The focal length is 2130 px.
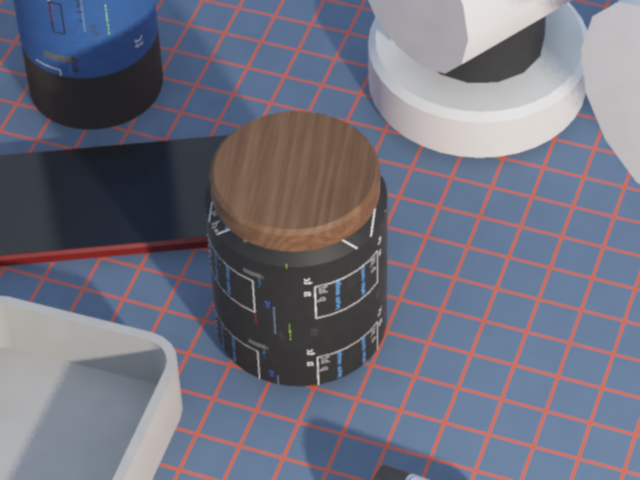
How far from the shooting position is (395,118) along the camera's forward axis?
1.161 meters

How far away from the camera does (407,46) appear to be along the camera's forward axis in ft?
3.718

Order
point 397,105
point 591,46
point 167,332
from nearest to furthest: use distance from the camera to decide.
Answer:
point 591,46 < point 167,332 < point 397,105

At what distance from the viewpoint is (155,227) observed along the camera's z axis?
3.670ft

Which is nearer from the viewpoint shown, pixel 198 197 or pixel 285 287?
pixel 285 287

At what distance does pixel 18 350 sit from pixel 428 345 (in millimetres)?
207

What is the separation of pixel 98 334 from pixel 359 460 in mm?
142

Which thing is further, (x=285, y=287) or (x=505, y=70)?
(x=505, y=70)

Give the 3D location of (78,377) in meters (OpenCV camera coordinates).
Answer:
(-0.120, 0.069, 1.061)

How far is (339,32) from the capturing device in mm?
1226

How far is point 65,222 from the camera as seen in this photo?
1.122m

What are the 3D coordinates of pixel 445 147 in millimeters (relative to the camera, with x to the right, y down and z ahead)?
(68, -50, 1152)

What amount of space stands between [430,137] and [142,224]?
163mm

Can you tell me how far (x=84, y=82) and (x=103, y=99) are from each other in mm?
17

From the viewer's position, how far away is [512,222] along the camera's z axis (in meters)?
1.126

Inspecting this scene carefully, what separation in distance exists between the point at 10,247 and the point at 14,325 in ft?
0.217

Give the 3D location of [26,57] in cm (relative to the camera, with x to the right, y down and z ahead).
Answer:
(-16.1, -10.0, 116.4)

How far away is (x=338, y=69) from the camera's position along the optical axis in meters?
1.206

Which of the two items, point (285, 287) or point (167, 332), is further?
point (167, 332)

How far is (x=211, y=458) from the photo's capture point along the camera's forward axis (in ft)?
3.379

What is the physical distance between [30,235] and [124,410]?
0.408ft

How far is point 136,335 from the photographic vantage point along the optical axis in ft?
3.388

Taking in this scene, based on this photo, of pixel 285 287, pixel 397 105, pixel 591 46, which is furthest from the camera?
pixel 397 105
